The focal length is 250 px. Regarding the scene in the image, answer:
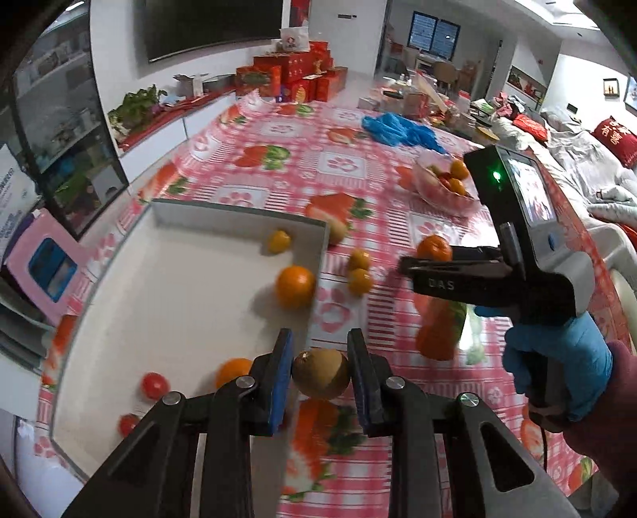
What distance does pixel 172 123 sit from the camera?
117.5 centimetres

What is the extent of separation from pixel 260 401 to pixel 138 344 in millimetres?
179

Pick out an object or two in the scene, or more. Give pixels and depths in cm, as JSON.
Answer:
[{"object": "kiwi", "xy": [321, 373], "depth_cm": 9.9}, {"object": "white tray", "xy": [167, 318], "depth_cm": 19.1}]

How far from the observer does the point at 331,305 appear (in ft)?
0.727

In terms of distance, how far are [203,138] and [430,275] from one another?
407mm

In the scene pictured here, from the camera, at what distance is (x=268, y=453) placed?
0.464ft

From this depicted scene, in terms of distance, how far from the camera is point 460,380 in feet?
0.608

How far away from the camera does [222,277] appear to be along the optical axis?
0.224m

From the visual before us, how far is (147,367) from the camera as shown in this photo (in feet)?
0.532

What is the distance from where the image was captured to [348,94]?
242.1 centimetres

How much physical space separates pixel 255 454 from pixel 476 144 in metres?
0.796

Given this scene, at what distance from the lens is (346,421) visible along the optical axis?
0.538ft

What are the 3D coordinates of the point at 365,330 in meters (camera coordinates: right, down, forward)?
(0.039, 0.051, 0.210)

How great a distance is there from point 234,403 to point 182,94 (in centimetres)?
214.8

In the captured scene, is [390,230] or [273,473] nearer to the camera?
[273,473]

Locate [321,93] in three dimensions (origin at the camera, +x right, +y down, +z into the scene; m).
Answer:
(0.009, -1.874, 2.086)

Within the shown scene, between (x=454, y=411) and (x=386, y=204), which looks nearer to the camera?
(x=454, y=411)

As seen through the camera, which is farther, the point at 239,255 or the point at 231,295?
the point at 239,255
